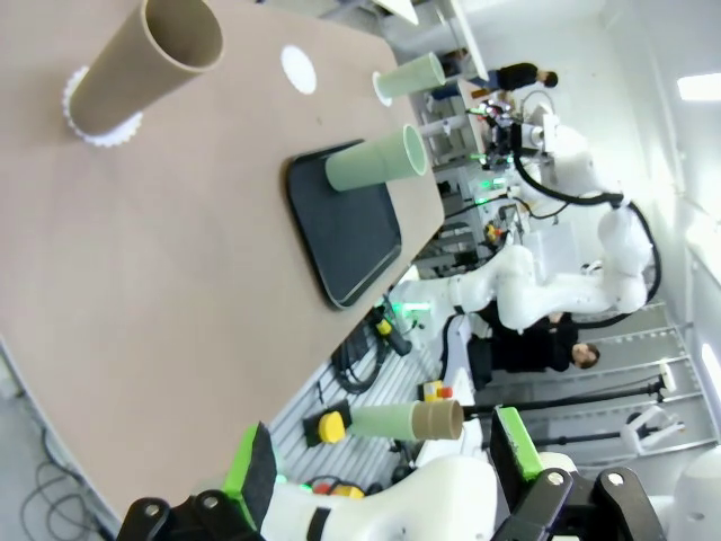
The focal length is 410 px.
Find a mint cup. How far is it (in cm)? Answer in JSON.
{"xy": [394, 157], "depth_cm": 62.3}
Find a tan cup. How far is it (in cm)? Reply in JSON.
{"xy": [178, 40], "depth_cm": 29.8}
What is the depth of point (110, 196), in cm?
34.8
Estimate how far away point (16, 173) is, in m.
0.258
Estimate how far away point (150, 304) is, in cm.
37.6
